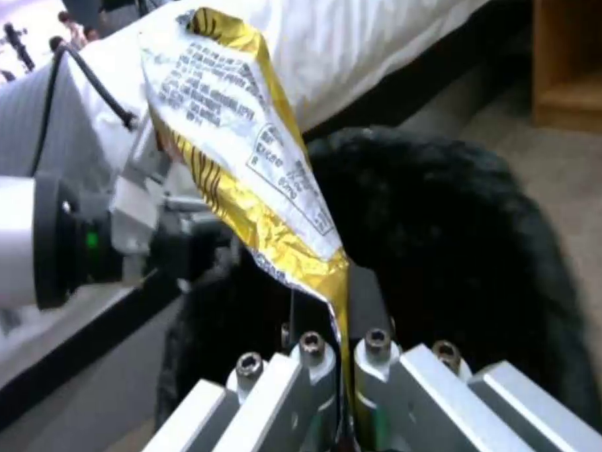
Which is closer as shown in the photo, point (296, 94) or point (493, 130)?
point (296, 94)

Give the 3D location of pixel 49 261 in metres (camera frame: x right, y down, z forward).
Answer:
(-0.166, 0.017, 0.216)

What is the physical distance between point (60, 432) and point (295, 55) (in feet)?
2.425

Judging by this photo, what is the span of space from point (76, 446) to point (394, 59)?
93.5 cm

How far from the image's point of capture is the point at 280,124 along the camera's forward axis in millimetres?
93

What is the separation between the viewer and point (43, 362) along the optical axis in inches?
23.28

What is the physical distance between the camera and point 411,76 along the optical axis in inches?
31.98

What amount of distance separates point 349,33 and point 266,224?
0.633m

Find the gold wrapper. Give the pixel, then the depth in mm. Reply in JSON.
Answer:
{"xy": [254, 144], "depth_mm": 89}

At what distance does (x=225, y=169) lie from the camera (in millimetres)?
88

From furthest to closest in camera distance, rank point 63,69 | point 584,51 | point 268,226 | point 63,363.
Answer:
1. point 584,51
2. point 63,363
3. point 63,69
4. point 268,226

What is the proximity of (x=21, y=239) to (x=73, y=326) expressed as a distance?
0.429 m

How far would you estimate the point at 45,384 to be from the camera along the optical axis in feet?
2.013

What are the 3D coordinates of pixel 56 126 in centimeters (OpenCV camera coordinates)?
(-36.1, -11.1, 48.3)

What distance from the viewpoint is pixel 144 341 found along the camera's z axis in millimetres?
666

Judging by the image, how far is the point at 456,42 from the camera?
86.0 cm

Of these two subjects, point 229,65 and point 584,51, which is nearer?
point 229,65

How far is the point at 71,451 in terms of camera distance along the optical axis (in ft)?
2.288
